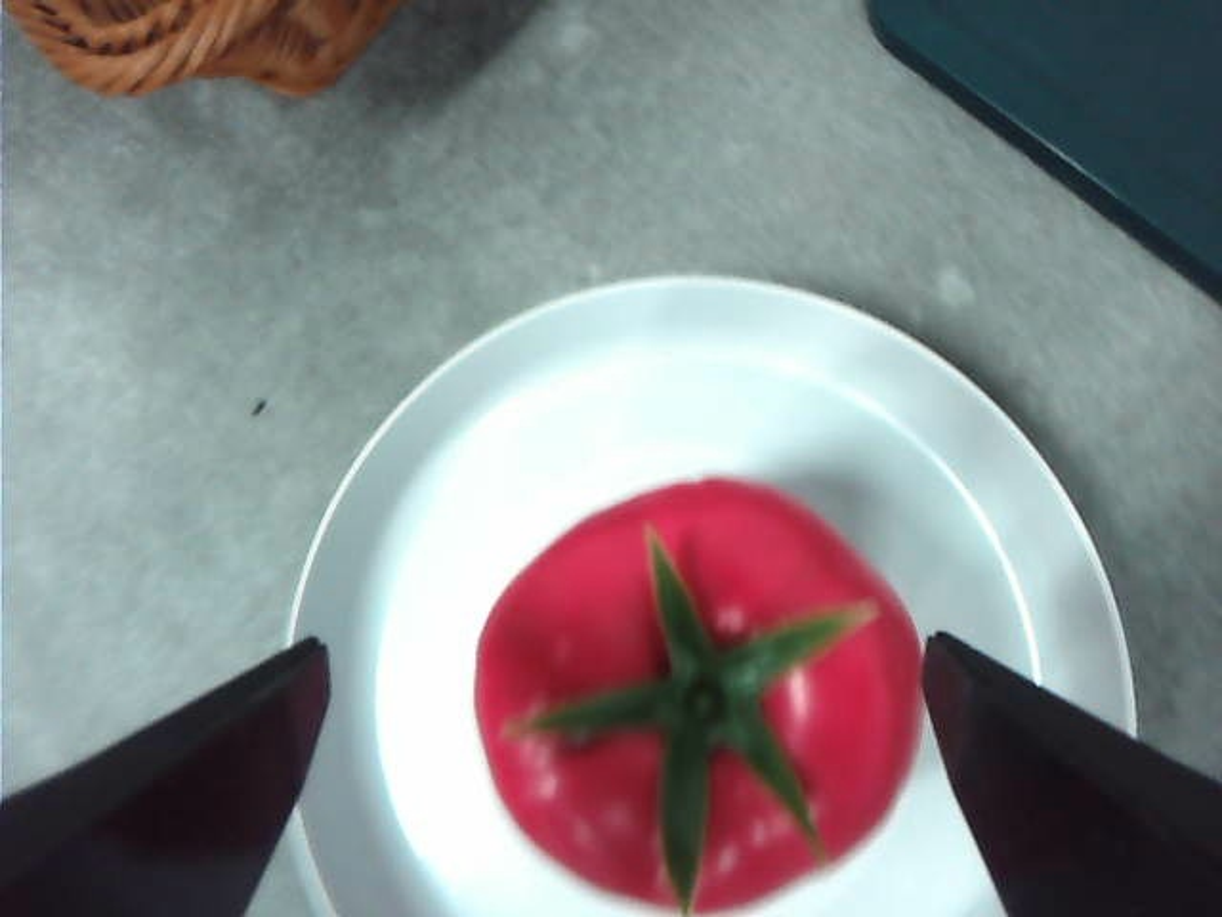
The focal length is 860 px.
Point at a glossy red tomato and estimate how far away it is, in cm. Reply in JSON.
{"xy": [695, 688], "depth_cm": 13.9}
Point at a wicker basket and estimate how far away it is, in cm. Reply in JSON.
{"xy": [191, 39], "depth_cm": 19.7}
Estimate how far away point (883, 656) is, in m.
0.142
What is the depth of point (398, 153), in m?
0.249
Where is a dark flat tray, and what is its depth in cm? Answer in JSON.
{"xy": [1070, 94], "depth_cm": 20.0}
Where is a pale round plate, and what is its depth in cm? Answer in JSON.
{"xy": [573, 419], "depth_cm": 21.7}
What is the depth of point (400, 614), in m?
0.220
